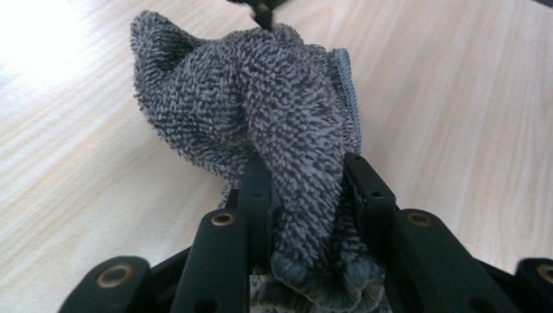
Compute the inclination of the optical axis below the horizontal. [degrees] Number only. 63
